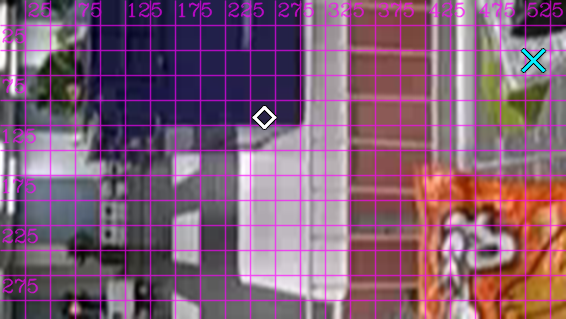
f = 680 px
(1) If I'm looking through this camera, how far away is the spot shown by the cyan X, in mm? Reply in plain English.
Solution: The z-distance from the camera to the spot shown by the cyan X is 283 millimetres.
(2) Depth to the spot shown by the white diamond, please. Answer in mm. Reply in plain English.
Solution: The camera sees the spot shown by the white diamond at a depth of 1040 millimetres.
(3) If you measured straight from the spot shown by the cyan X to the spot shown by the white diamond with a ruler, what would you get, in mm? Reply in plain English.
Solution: In the real scene, the spot shown by the cyan X and the spot shown by the white diamond are separated by 769 millimetres, point to point.
